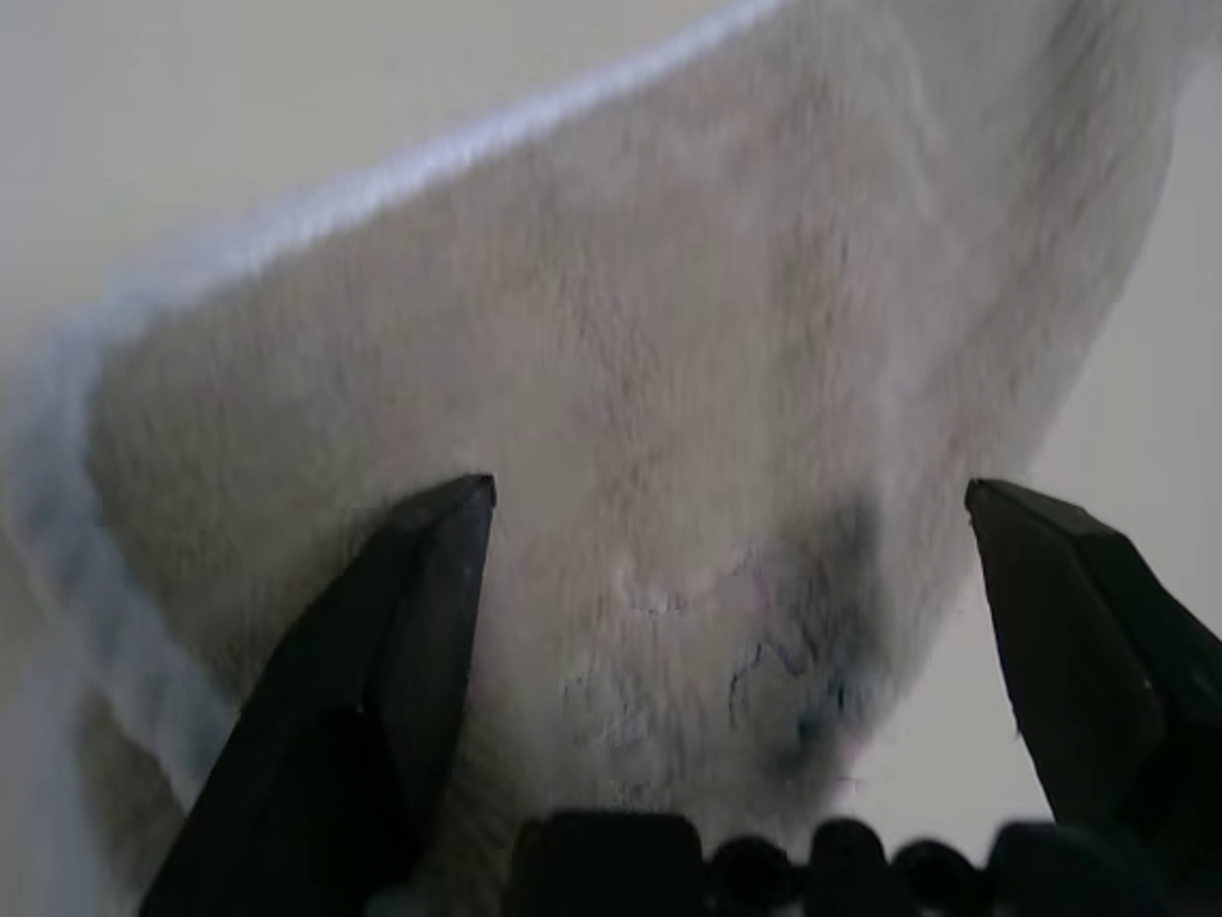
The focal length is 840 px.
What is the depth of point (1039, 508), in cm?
10.9
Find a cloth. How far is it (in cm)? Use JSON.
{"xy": [694, 427], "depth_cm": 15.6}
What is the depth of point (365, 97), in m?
0.158
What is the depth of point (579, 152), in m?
0.169
